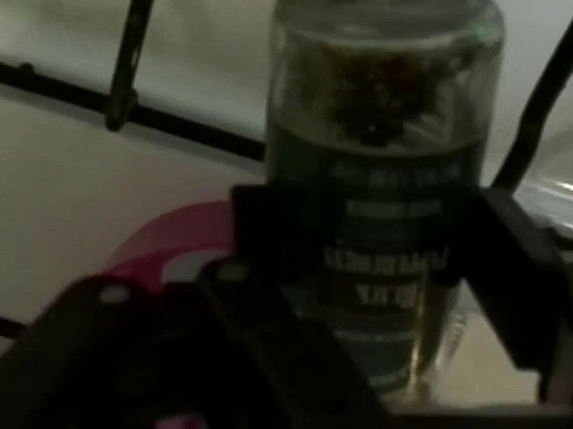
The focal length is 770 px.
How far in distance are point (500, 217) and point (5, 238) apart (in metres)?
0.20

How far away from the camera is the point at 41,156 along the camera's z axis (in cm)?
26.2

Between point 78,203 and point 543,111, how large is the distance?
16.2 cm

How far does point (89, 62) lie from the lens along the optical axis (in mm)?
254

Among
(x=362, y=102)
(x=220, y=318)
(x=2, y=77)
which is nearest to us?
(x=220, y=318)

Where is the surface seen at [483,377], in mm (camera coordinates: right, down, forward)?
(76, 63, 316)

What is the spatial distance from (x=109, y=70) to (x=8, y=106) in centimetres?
3.6

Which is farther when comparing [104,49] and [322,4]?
[104,49]

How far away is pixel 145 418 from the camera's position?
0.393ft

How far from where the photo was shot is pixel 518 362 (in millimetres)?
148

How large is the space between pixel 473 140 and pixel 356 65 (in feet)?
0.09

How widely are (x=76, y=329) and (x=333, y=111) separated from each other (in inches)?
2.37

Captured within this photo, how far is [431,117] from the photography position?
0.14 metres

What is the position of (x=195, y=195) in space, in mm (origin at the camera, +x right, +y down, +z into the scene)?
(-32, -7, 267)

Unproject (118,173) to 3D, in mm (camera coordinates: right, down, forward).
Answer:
(-58, -14, 264)

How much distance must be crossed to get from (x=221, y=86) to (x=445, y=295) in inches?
4.97

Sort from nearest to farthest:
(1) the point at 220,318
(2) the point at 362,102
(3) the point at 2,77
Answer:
(1) the point at 220,318 < (2) the point at 362,102 < (3) the point at 2,77

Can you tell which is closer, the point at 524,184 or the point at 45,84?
the point at 45,84

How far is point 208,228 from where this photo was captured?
254 millimetres

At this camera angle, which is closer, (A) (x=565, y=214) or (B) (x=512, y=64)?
(B) (x=512, y=64)

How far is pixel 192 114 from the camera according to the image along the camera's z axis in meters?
0.26

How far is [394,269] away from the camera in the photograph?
5.99 inches

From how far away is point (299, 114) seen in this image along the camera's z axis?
14.4cm
